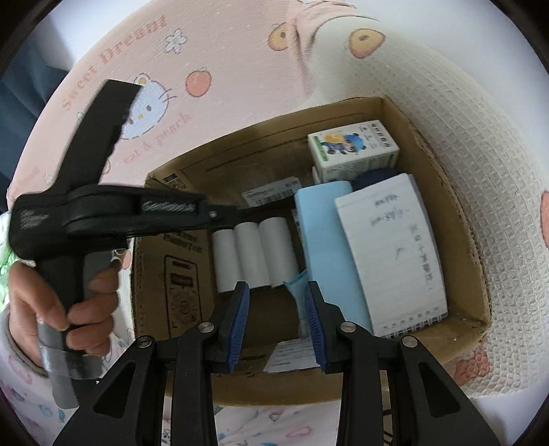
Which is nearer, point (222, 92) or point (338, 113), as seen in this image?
point (338, 113)

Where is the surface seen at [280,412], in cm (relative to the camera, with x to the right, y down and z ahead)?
(0.7, 21.9, 18.7)

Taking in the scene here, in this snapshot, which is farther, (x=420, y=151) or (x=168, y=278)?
(x=168, y=278)

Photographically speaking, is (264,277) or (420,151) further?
(264,277)

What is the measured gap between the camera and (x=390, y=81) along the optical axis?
0.147 m

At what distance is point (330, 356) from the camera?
6.7cm

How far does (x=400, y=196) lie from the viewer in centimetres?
15.1

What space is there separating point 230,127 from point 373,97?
0.364m

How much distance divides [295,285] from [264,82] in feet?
1.377

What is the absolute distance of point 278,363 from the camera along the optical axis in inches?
7.00

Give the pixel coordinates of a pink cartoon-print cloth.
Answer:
[206,51]

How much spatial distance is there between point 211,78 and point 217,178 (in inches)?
12.02

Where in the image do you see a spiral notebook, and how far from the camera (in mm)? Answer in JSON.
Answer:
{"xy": [391, 254], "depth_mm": 152}

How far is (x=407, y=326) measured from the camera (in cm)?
13.6

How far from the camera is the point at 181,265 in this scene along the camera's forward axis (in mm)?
247

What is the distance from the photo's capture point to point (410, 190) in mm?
148

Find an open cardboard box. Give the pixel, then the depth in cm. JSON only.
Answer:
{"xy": [192, 274], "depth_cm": 26.4}

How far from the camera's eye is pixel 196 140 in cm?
46.0

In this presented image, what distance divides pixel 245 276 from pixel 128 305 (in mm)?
345

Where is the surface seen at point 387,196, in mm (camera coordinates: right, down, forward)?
(94, -30, 156)

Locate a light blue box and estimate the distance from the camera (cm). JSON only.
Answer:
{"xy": [326, 240], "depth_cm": 18.4}
